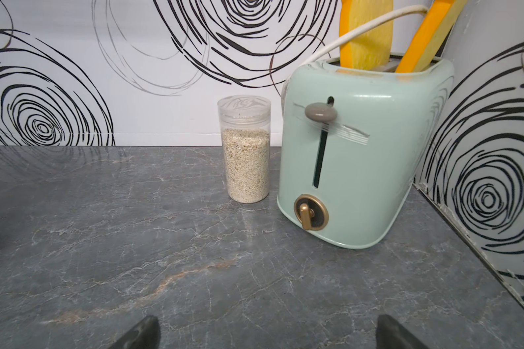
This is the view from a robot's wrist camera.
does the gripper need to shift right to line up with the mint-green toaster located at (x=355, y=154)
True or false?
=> true
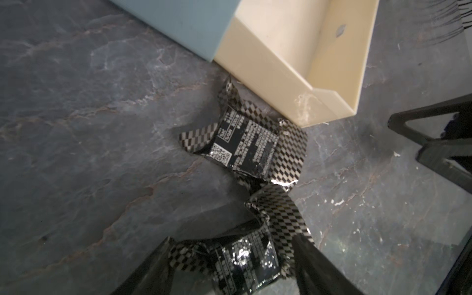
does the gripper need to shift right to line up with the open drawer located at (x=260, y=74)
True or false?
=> true
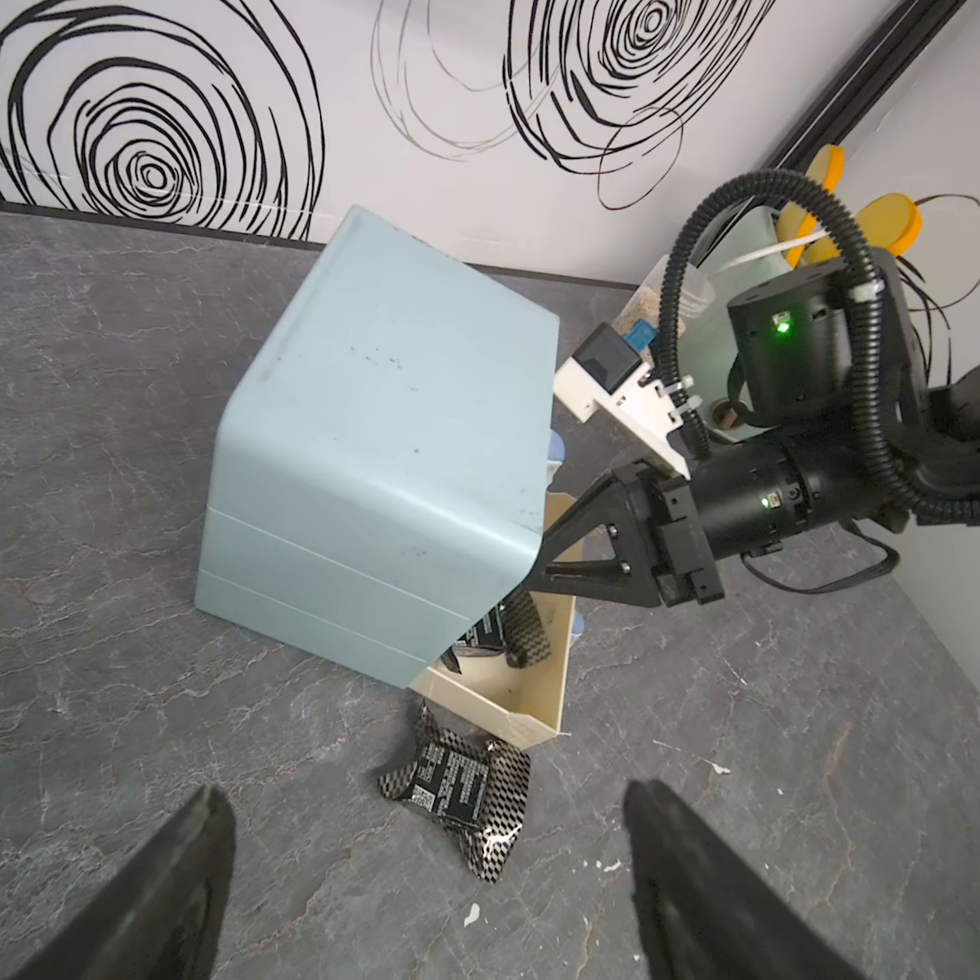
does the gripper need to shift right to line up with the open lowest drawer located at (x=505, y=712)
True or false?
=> true
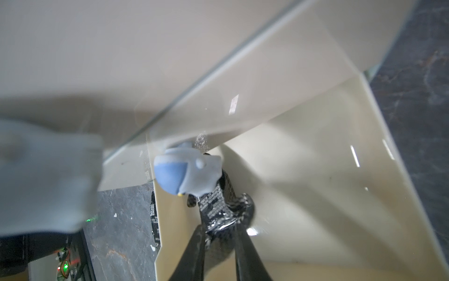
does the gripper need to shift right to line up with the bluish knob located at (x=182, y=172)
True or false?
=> false
